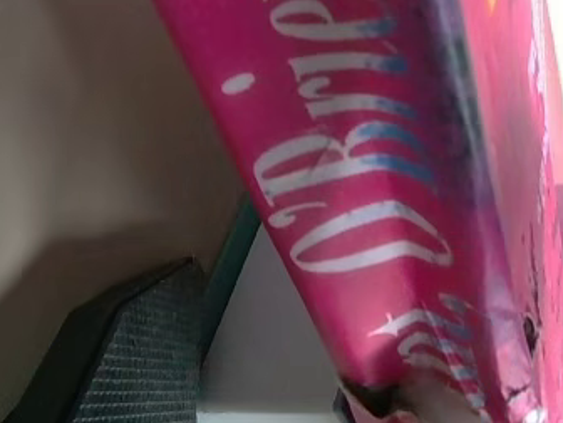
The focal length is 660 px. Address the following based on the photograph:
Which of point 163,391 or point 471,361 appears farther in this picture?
point 163,391

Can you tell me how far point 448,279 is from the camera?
5.9 cm

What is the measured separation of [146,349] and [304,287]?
0.100 ft

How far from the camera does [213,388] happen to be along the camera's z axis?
4.08 inches

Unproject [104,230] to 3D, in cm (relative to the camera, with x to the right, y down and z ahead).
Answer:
(-2.6, 0.3, 9.9)

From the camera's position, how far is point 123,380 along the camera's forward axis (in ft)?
0.26

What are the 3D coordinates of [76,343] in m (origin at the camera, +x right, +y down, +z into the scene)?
(-0.023, 0.015, 0.078)

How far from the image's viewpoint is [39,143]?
0.290ft

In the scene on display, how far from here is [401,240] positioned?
0.06 meters

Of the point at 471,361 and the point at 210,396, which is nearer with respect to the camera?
the point at 471,361

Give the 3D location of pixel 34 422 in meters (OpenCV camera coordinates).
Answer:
(-0.025, 0.021, 0.070)

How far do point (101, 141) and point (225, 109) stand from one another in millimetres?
47

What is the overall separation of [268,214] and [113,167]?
4.7 cm

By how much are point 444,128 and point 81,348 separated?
4.9 cm

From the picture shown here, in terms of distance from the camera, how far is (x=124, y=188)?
103 millimetres

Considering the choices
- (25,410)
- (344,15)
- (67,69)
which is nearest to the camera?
(344,15)

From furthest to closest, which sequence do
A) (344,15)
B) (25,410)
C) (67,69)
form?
1. (67,69)
2. (25,410)
3. (344,15)

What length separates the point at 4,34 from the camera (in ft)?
0.28

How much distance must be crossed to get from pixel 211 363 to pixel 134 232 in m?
0.02

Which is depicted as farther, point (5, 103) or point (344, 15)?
point (5, 103)

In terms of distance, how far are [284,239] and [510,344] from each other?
25mm

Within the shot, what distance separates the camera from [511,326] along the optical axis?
0.06m

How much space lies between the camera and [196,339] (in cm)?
9.9
